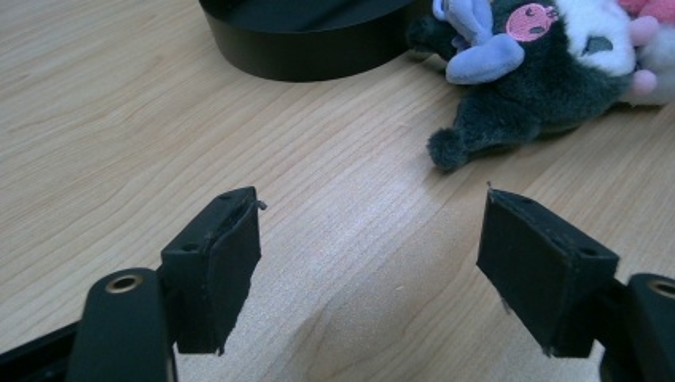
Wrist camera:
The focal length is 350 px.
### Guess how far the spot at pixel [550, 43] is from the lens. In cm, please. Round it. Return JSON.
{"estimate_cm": 13}

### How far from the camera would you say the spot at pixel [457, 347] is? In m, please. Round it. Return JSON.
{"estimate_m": 0.11}

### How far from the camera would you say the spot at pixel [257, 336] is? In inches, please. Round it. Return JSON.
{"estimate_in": 5}

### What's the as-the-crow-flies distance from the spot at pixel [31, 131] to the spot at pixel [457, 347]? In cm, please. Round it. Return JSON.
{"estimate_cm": 25}

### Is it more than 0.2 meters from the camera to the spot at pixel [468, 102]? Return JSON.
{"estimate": false}

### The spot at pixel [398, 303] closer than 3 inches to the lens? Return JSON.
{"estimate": false}

